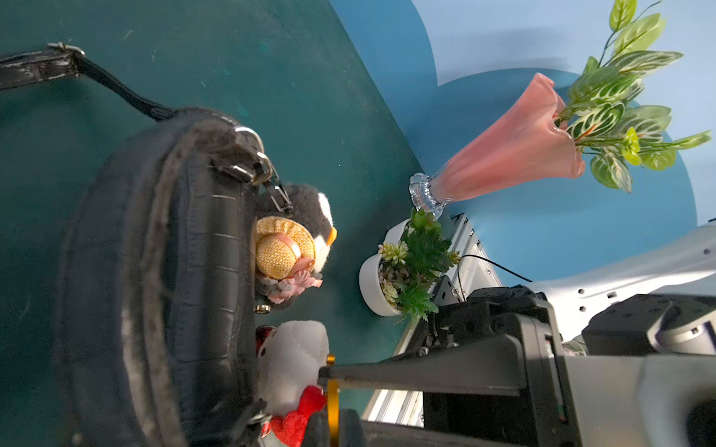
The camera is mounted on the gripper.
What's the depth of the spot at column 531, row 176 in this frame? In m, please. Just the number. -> 0.410
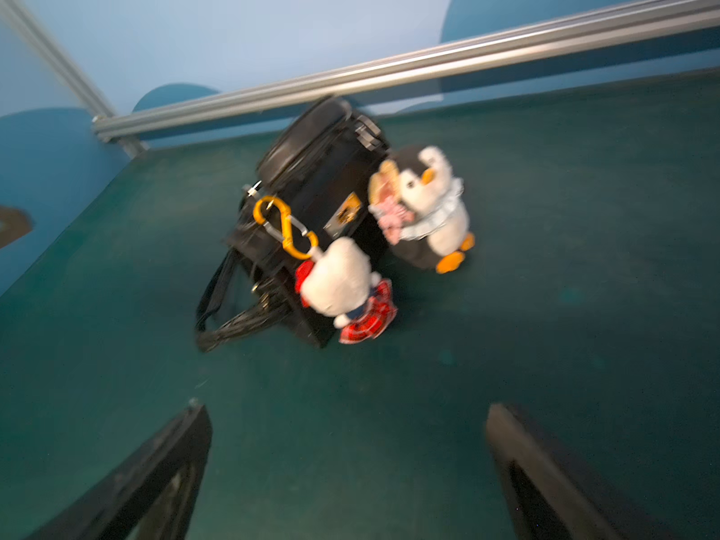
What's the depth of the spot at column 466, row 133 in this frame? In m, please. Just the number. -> 0.447
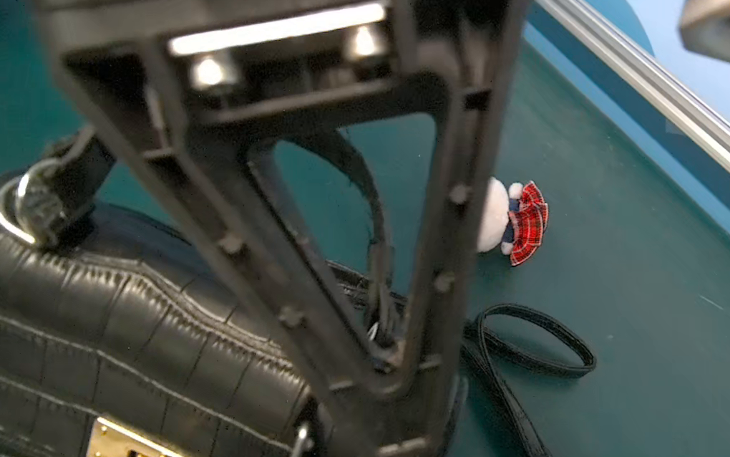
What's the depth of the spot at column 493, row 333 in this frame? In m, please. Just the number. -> 0.340
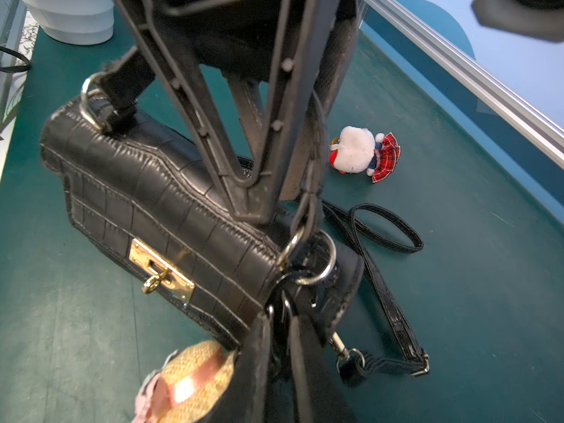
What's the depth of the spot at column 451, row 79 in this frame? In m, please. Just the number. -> 0.516
